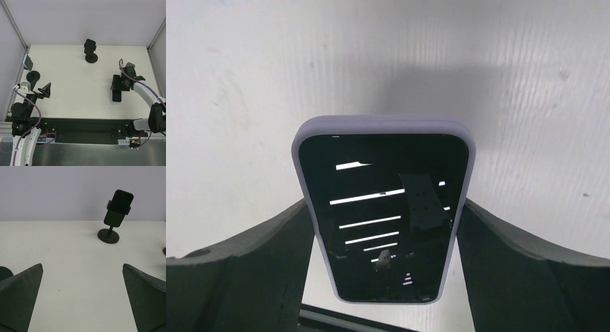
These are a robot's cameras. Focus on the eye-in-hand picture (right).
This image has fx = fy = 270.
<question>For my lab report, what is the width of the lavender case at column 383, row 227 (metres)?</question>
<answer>0.073</answer>
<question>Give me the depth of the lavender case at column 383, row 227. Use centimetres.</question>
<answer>13.8</answer>
